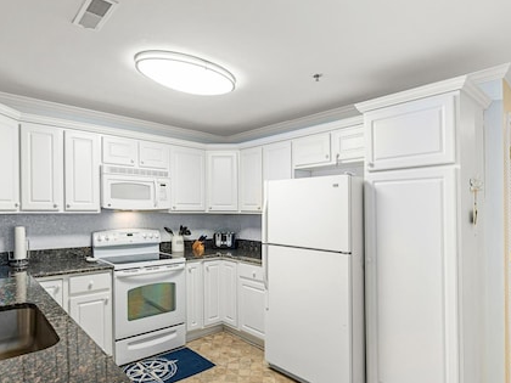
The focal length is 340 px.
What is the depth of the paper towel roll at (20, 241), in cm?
285.0
